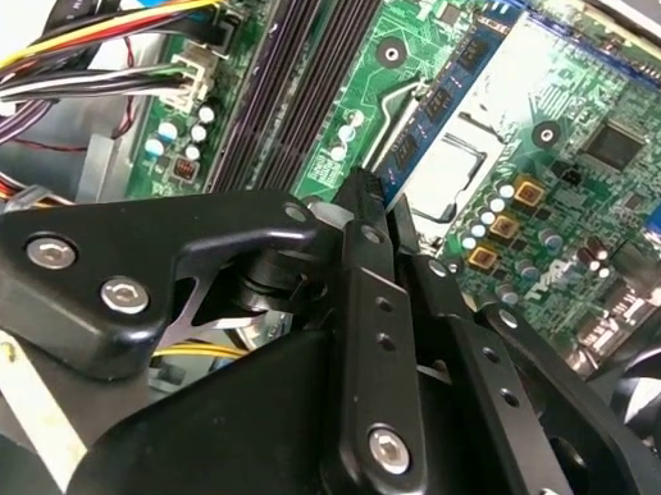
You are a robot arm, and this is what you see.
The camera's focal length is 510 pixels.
Q: does the camera sit more than 10 inches from point (x=532, y=8)
a. Yes
b. No
A: b.
Q: For this image, determine the depth of point (x=94, y=384).
a. 4.9 inches
b. 2.8 inches
A: b.
Q: I want the one farther from the camera, point (x=123, y=137) or point (x=491, y=487).
a. point (x=123, y=137)
b. point (x=491, y=487)
A: a.
Q: Report the depth value at point (x=233, y=432).
a. 2.6 inches
b. 1.3 inches
c. 0.7 inches
A: a.
Q: Relative to the camera, is point (x=201, y=127) nearer than point (x=115, y=422)?
a. No
b. Yes
A: a.
Q: Estimate the distance that separates point (x=94, y=384) and point (x=115, y=422). Give it in inches.
A: 0.3 inches
